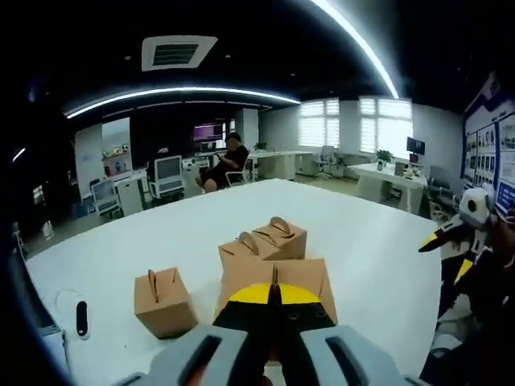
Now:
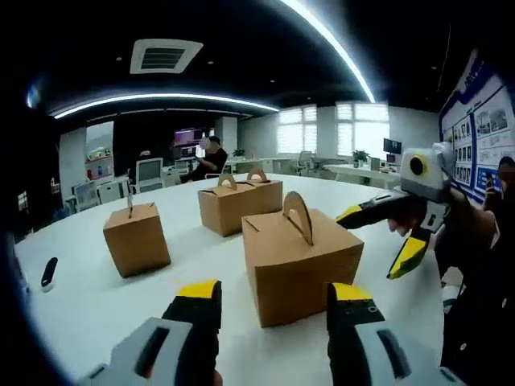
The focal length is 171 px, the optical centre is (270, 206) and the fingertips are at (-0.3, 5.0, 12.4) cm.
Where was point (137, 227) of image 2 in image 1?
[166, 310]
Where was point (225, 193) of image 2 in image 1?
[247, 257]
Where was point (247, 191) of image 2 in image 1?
[270, 255]
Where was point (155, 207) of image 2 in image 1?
[179, 280]
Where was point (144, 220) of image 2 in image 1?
[172, 305]
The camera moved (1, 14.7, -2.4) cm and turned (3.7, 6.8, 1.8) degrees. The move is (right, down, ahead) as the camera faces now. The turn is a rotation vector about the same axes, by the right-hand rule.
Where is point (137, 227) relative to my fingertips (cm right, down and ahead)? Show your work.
In image 1: (166, 310)
Lens distortion: too large to triangulate
Depth by eye ~ 18.1 cm
Right of the camera ~ -18.4 cm
Down from the camera ~ 2.8 cm
From the fingertips = (right, down, depth) - fingertips = (-18.4, 2.8, 18.1) - (-0.3, 5.0, 12.4) = (-18.1, -2.2, 5.7) cm
If I closed now, would that point be between the fingertips? no
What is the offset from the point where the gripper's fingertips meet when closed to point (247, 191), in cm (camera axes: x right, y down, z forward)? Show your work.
In image 1: (270, 255)
Lens distortion: small
With the camera's turn undone = (270, 255) rotated by (-3.7, -6.8, -1.8) degrees = (251, 268)
Parallax in y = 268 - 191 = 77 px
Pixels from centre = 268 - 206 = 62 px
Depth = (focal length * move down - pixels from centre * move ahead) / parallax = (171 * 14.7 - 62 * (-2.4)) / 77 = (2513.7 - (-148.8)) / 77 = 2662.5 / 77 = 34.6 cm
Right of the camera = (x - centre x) * depth / focal length = (247 - 270) * 34.6 / 171 = -4.7 cm
Down from the camera = (y - centre y) * depth / focal length = (191 - 206) * 34.6 / 171 = -3.0 cm
From the fingertips = (right, down, depth) - fingertips = (-4.7, -3.0, 34.6) - (-0.3, 5.0, 12.4) = (-4.4, -8.0, 22.2) cm
If I closed now, would that point be between the fingertips? no
